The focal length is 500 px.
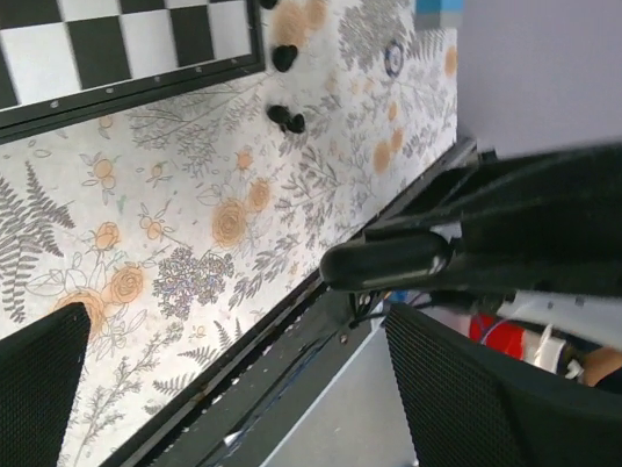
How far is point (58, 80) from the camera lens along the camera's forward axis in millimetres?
249

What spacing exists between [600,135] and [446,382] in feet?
2.529

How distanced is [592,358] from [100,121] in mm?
1514

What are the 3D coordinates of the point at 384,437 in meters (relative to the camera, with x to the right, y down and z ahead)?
(0.111, 0.314, 0.778)

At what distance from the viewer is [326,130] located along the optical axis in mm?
502

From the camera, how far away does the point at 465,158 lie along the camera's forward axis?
2.758 ft

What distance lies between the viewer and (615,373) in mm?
1435

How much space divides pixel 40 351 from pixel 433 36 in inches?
26.01

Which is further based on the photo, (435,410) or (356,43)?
(356,43)

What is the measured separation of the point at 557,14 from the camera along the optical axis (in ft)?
2.326

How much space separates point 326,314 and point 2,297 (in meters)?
0.361

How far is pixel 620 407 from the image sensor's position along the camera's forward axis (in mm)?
76

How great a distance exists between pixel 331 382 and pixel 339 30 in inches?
15.31

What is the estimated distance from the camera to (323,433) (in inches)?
23.96

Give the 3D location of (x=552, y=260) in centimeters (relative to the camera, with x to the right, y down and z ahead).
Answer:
(11.9, 1.4, 26.4)

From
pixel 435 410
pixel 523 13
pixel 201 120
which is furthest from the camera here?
pixel 523 13

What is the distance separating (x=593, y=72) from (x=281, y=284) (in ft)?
1.769

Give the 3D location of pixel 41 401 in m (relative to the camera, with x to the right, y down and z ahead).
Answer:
(-0.060, 0.038, 0.104)

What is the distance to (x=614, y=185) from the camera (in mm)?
242

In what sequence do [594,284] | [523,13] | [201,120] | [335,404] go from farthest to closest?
[523,13] > [335,404] > [201,120] > [594,284]

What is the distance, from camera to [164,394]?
381mm

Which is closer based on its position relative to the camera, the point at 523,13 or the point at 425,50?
the point at 425,50
